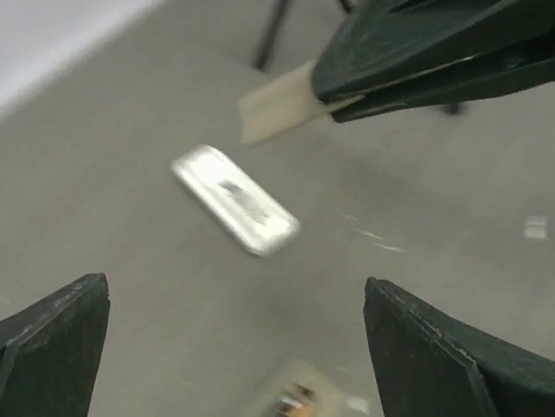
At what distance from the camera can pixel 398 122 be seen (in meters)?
0.559

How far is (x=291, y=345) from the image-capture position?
0.411 m

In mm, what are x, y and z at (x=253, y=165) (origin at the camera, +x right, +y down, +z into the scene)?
(-25, -44, 530)

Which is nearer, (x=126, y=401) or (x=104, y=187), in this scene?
(x=126, y=401)

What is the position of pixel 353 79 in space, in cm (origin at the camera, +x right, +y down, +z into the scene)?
(2.6, -4.5, 18.2)

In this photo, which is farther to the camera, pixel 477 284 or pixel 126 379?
pixel 477 284

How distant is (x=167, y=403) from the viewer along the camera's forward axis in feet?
1.262

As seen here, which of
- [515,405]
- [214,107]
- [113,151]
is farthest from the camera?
[214,107]

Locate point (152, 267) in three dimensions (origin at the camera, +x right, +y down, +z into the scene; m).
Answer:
(-0.115, 0.053, 0.458)

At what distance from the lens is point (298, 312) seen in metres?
0.429

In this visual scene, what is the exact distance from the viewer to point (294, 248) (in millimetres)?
467

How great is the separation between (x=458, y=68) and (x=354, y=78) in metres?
0.038

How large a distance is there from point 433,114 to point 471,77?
15.61 inches

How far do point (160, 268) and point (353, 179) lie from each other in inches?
8.14

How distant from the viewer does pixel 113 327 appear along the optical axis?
42.4 cm

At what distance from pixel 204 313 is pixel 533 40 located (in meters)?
0.325

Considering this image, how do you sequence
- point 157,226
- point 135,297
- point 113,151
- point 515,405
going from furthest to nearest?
point 113,151 > point 157,226 > point 135,297 > point 515,405

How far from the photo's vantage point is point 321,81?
0.187 meters

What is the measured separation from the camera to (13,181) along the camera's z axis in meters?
0.528

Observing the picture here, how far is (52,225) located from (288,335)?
257mm

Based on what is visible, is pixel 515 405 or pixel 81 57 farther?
pixel 81 57

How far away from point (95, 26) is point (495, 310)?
58.5cm

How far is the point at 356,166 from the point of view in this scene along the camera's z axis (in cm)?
52.4
